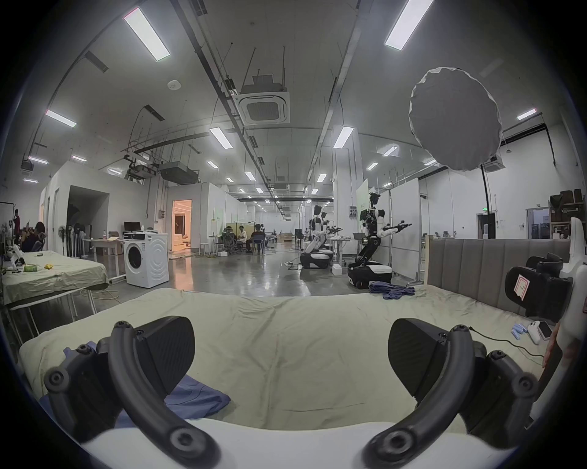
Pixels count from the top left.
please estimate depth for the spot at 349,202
6.33 metres, roughly.
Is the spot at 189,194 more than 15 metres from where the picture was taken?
Nope
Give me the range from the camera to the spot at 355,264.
Looks like 2.76 metres.
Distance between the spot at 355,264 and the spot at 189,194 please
My estimate is 7.16 metres.
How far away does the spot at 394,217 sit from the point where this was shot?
Roughly 3.25 metres from the viewpoint.
